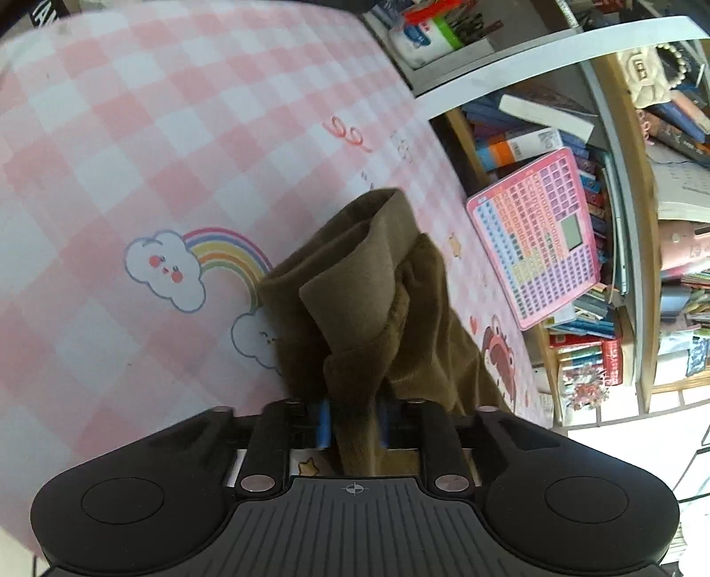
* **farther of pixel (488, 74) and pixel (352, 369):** pixel (488, 74)
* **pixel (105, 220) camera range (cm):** 10.3
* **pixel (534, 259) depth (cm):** 51.7
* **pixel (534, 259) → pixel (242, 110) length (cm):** 51.6
